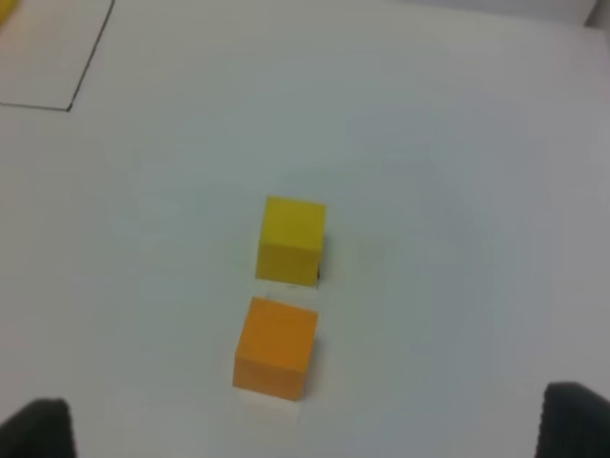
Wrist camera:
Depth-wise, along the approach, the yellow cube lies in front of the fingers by 28.4 centimetres.
